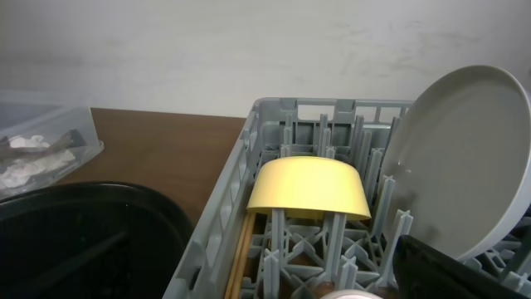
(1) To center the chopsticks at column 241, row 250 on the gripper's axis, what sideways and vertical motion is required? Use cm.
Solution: Left 2.3 cm, down 14.3 cm.
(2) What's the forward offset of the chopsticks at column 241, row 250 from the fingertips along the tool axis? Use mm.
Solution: 141 mm.
